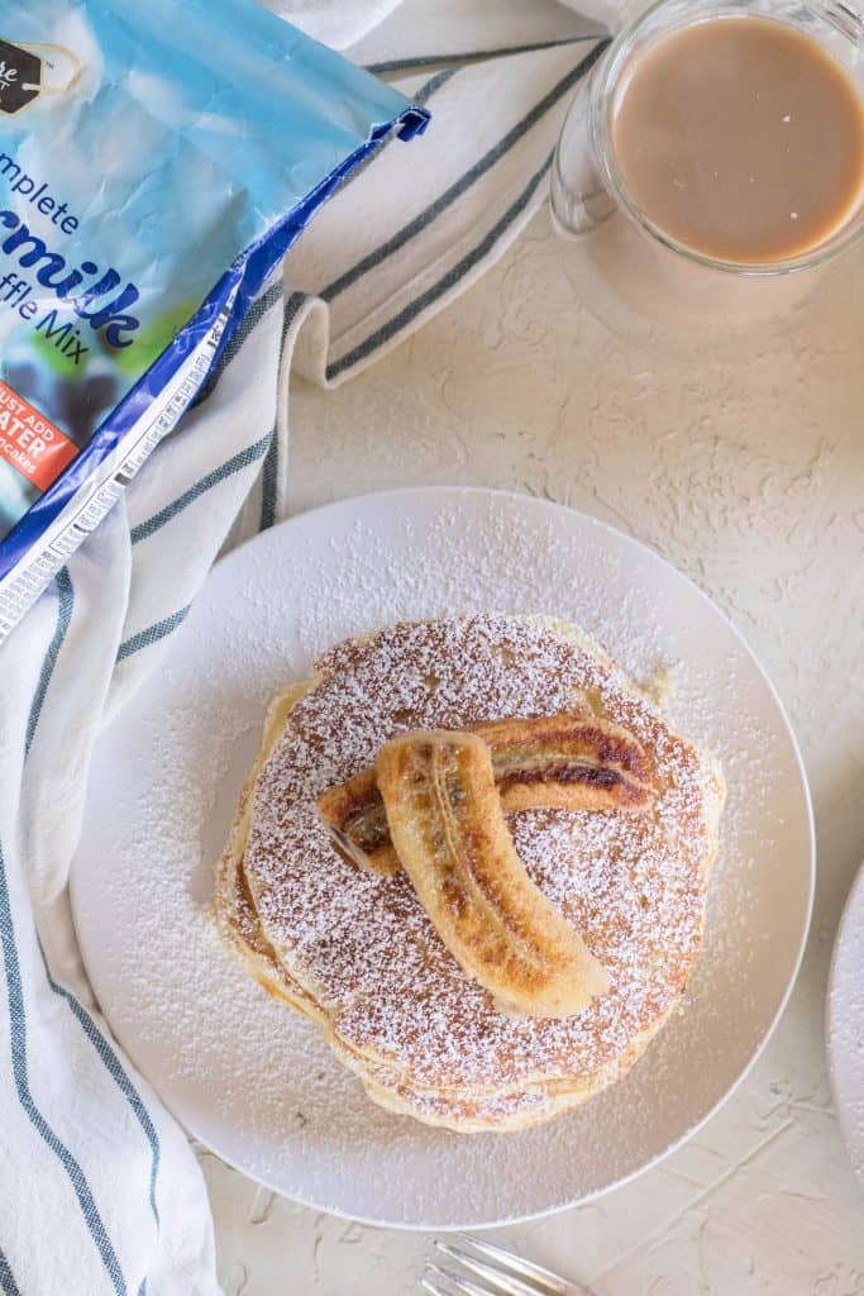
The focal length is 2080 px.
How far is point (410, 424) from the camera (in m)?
0.70
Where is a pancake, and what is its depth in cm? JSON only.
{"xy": [383, 919], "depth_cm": 61.7}
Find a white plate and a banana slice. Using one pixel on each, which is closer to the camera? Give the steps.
White plate: at (208, 765), depth ≈ 66.4 cm
Banana slice: at (520, 777), depth ≈ 59.6 cm
Depths: 59.6 < 66.4
Closer to the camera: banana slice
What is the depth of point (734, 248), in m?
0.63
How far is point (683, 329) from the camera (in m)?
0.69
